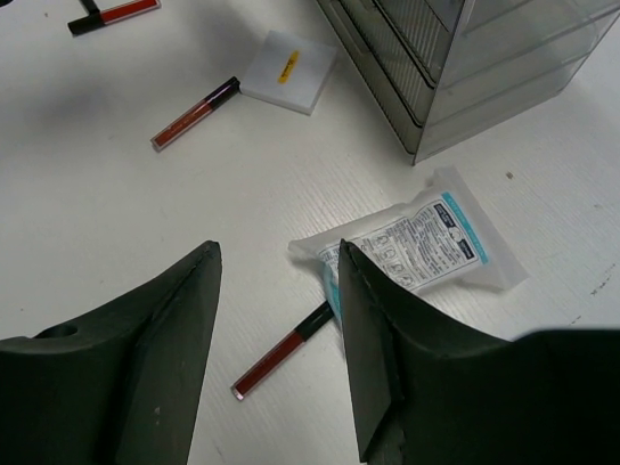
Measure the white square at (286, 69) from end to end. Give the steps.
True size ~ 7.6 cm
Endpoints: (255, 59), (324, 82)
Size in pixels = sqrt((324 - 255)**2 + (82 - 59)**2) = 73 px
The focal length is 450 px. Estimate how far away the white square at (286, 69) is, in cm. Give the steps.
Distance = focal length * true size / size in pixels = 450 * 7.6 / 73 = 46.8 cm
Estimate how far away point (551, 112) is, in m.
0.408
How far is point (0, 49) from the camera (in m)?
0.498
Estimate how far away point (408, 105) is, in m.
0.352
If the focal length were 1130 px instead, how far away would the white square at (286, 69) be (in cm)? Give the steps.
Distance = focal length * true size / size in pixels = 1130 * 7.6 / 73 = 117.6 cm
